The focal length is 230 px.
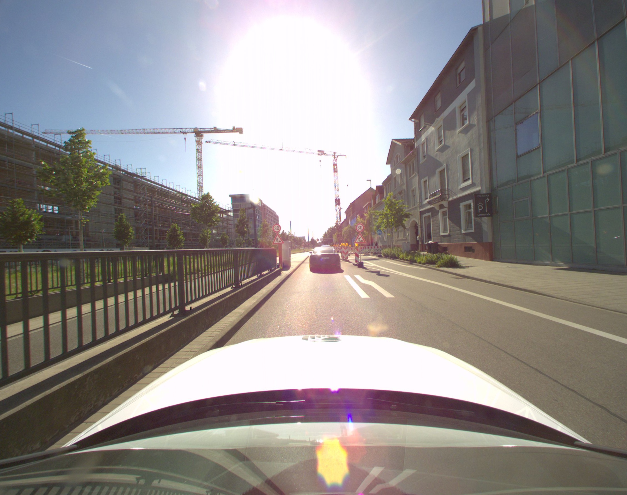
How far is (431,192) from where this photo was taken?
23.1 metres

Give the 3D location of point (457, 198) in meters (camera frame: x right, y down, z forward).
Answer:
(11.24, -3.82, 18.96)

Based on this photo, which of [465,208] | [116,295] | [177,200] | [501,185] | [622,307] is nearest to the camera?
[116,295]

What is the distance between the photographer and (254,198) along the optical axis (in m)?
33.6

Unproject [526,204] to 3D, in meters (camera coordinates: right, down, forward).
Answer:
(11.44, -2.27, 12.86)

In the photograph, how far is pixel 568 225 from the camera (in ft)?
35.3

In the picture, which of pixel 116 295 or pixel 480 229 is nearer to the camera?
pixel 116 295

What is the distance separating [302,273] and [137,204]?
58935 mm

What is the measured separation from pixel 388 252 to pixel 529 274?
13778 mm

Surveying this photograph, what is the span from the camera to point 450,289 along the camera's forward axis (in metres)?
7.89

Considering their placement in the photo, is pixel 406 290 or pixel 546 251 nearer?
pixel 406 290

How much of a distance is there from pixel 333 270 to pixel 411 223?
18.7 meters

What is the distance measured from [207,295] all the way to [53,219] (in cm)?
5576

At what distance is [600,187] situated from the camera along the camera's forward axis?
9.43 metres

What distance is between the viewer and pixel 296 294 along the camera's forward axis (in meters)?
7.42

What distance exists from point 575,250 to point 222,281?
14.6 m

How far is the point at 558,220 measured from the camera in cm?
1120

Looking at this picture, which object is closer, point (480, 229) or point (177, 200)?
point (480, 229)

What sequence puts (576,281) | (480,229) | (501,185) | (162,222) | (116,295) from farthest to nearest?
(162,222)
(480,229)
(501,185)
(576,281)
(116,295)

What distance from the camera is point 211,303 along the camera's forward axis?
4.32 metres

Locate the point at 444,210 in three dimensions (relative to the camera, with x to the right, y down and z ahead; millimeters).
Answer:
(11331, -3190, 21033)

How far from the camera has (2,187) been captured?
1323 inches

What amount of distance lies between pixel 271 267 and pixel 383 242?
34.5m
